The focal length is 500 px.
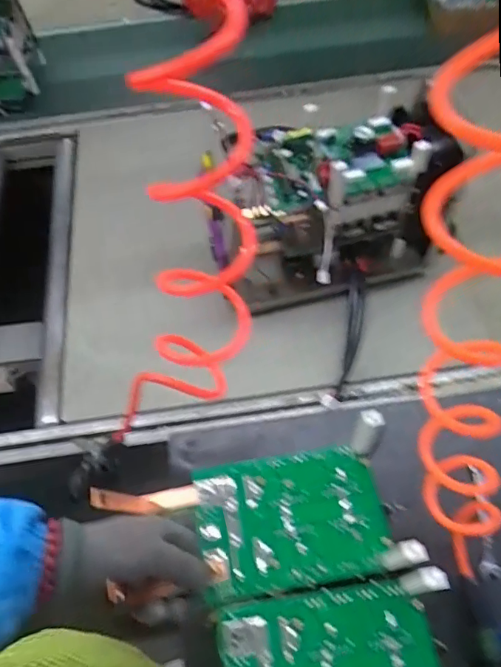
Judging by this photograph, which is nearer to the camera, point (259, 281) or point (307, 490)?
point (307, 490)

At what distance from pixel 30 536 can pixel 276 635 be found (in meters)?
0.211

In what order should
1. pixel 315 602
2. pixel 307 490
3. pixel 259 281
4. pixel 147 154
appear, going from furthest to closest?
pixel 147 154 → pixel 259 281 → pixel 307 490 → pixel 315 602

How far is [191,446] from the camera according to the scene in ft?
2.033

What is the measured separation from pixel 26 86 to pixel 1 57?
6.1 cm

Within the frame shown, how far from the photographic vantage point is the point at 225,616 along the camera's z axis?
414 mm

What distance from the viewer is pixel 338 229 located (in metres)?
0.639

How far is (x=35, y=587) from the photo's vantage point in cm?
36.4

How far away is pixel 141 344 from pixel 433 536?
16.95 inches

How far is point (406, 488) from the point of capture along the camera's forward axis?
0.613m

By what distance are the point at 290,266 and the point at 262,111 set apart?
16.57 inches

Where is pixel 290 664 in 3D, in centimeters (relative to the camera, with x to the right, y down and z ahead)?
(3.1, 26.3, 39.4)

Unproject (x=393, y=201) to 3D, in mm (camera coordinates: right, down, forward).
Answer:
(179, -165, 624)

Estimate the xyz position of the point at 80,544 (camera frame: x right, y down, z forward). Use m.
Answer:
(-0.133, 0.166, 0.391)

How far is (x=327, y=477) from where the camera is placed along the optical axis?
46.3cm

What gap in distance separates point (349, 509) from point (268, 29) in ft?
2.791

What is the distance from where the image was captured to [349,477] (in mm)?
461

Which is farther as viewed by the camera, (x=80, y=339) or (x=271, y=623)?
(x=80, y=339)

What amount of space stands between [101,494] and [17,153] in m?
0.821

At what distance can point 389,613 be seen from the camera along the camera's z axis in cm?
40.7

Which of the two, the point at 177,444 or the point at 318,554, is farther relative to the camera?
the point at 177,444

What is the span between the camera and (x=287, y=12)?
3.126 feet

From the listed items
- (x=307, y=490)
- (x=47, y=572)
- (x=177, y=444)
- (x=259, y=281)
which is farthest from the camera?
(x=259, y=281)
